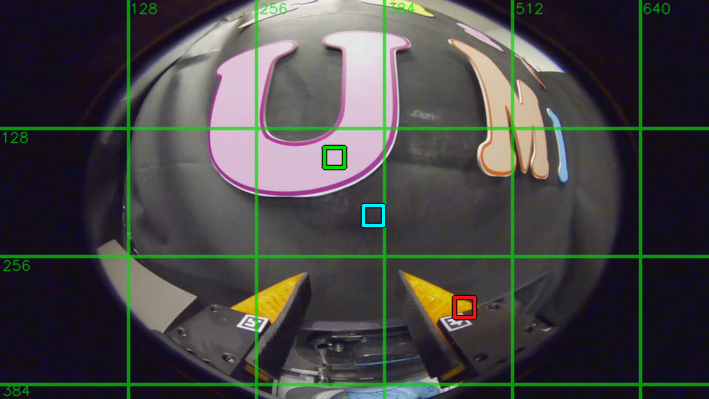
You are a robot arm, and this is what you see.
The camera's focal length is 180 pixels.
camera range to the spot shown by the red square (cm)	7.9
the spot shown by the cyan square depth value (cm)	22.1
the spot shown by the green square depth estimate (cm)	19.3
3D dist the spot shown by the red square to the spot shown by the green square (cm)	19.6
